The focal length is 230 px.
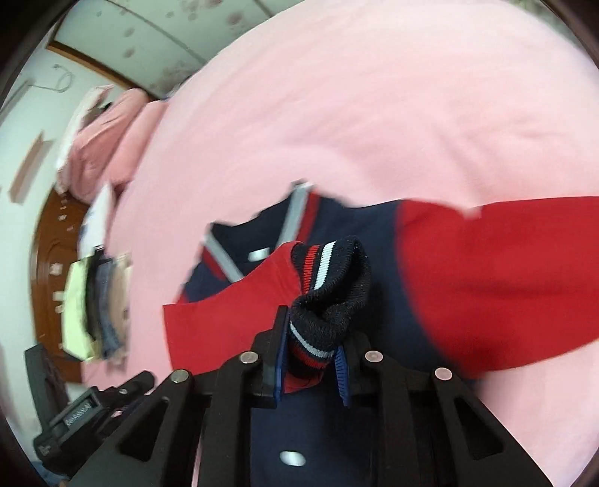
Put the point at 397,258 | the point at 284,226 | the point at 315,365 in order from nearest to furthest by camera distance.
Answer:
1. the point at 315,365
2. the point at 397,258
3. the point at 284,226

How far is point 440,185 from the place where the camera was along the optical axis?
15.7 centimetres

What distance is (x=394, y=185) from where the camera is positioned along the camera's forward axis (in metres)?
0.18

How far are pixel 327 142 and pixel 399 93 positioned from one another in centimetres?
10.8

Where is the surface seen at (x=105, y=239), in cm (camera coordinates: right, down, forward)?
(-105.5, -7.8, 89.6)

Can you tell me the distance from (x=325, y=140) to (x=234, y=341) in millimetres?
220

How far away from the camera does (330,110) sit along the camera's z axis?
0.23 meters

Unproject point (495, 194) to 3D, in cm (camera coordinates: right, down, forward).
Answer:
(15.7, -4.7, 13.2)

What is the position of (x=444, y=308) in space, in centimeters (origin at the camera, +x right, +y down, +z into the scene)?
(8.6, 3.3, 11.6)

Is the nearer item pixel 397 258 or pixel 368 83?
pixel 397 258

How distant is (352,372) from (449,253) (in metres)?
0.10

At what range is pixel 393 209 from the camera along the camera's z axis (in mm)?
160

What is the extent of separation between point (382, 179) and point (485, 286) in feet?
0.40

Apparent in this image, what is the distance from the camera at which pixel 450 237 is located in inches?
5.12

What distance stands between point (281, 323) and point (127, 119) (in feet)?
5.53

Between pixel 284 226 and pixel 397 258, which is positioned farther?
pixel 284 226

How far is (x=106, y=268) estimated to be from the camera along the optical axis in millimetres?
499

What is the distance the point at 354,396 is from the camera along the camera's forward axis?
0.06m

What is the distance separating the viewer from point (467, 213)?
0.449ft

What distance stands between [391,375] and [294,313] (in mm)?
48

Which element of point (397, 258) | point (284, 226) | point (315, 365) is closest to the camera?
point (315, 365)

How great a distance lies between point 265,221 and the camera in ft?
0.72

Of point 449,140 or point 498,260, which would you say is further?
point 449,140
